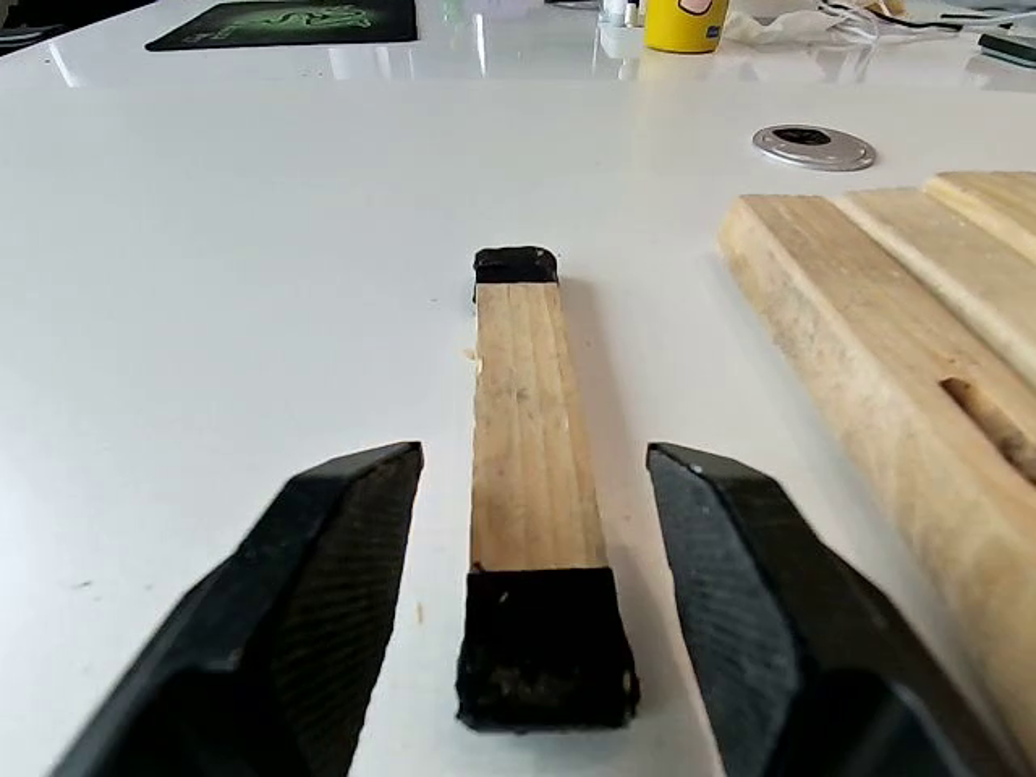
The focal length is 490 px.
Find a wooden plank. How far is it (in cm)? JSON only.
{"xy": [534, 497], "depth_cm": 10.3}
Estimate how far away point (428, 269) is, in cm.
17.3
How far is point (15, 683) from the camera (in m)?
0.080
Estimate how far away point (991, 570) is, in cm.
7.4
